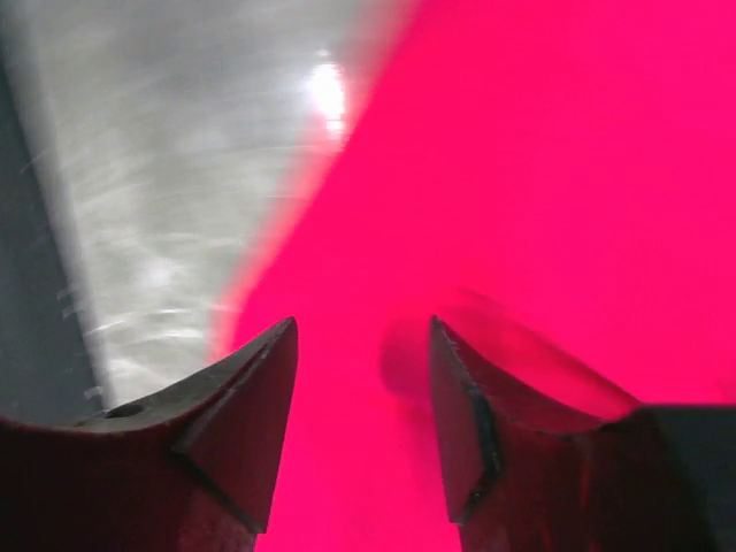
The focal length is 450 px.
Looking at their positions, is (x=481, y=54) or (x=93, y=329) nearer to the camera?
(x=481, y=54)

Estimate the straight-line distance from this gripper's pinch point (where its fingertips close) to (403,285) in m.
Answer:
0.071

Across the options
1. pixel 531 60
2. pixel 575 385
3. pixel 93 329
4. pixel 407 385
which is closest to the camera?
pixel 531 60

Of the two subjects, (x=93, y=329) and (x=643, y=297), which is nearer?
(x=643, y=297)

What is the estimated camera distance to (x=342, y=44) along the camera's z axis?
20.5 centimetres

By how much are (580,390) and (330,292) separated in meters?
0.125

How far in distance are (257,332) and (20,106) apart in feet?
0.591

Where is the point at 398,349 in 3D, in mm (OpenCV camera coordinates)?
(11, 37, 224)

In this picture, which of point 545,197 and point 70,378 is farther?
point 70,378

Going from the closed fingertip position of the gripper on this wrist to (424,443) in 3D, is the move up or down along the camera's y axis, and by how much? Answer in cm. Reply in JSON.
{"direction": "down", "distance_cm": 6.8}

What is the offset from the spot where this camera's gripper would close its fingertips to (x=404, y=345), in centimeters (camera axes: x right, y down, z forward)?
(1.9, 1.7, 7.3)

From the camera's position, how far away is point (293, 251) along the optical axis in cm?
22.9

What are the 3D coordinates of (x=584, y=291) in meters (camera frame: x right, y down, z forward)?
(0.089, 0.008, 0.194)

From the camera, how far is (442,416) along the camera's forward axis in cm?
11.8

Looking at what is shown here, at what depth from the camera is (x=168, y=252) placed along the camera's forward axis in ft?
0.805

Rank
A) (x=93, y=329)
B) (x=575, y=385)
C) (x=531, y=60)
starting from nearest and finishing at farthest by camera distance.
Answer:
(x=531, y=60) → (x=575, y=385) → (x=93, y=329)

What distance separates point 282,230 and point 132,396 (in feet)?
0.473

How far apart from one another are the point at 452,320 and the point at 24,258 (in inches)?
9.76

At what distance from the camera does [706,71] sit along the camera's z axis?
0.168 metres

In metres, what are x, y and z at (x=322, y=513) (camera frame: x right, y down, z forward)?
(-0.030, 0.134, 0.250)

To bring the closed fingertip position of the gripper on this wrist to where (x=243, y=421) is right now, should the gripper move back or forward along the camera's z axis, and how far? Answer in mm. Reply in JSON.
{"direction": "back", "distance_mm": 57}

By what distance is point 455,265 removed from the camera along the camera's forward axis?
208 millimetres

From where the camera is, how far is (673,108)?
0.569ft

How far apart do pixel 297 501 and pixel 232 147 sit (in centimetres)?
19.5

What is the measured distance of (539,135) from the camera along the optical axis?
186mm

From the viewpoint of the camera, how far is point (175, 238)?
24.3 centimetres

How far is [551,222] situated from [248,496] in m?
0.156
